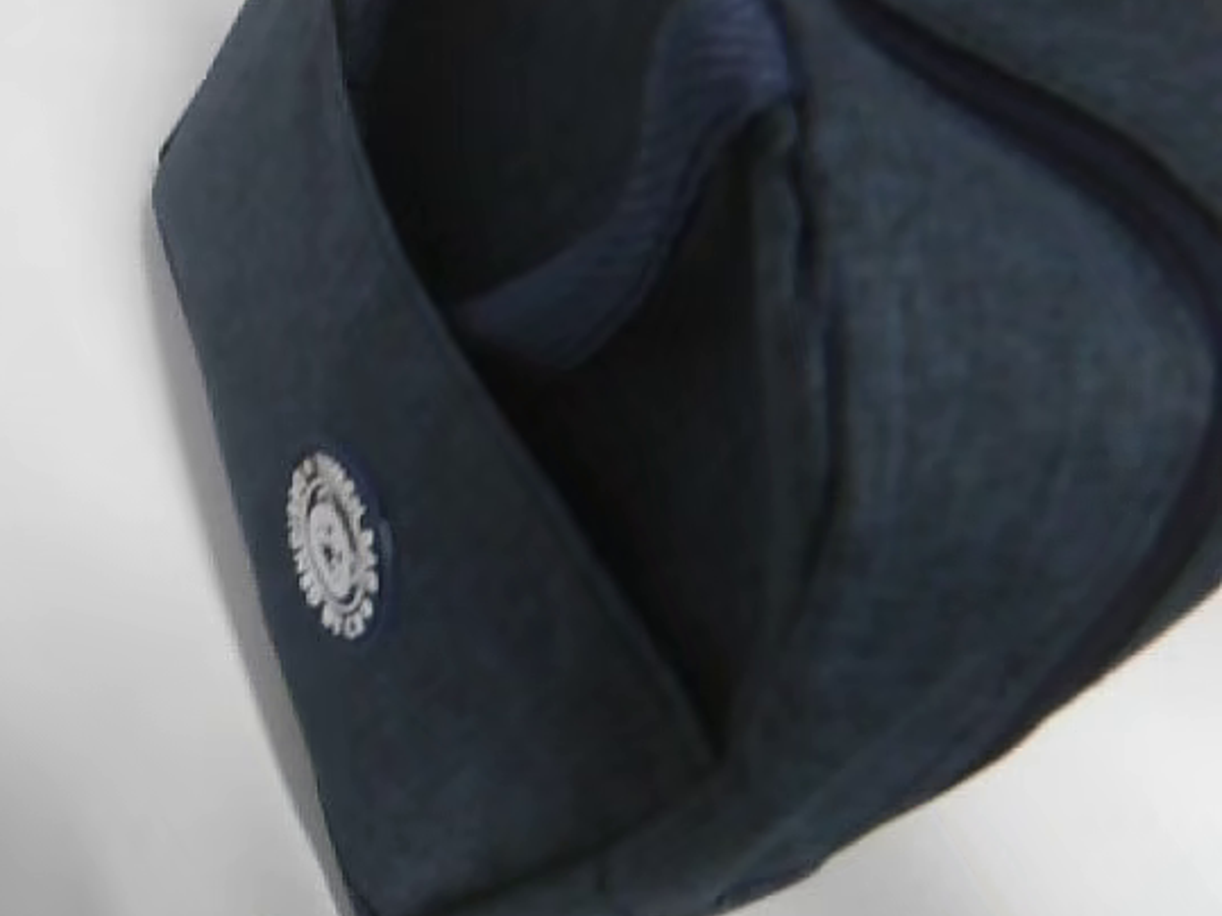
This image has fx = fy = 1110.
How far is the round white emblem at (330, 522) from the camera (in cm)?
21.9
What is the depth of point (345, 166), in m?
0.20
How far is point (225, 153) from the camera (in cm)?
24.3
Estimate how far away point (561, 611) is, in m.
0.17
